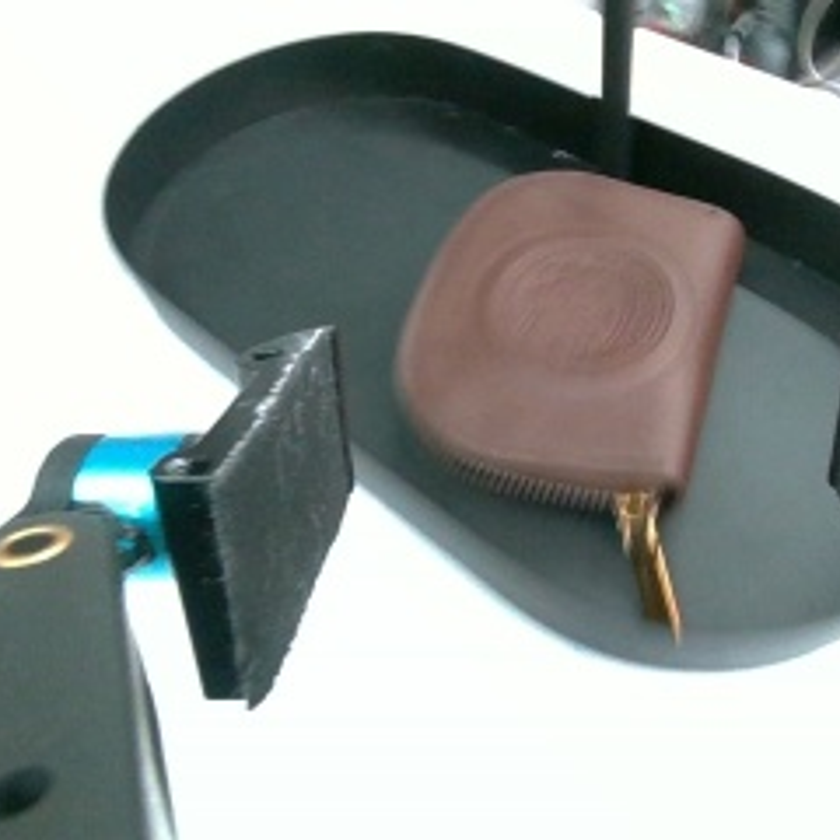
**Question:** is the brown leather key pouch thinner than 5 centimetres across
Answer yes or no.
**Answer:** No.

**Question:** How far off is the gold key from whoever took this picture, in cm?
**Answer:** 18.7

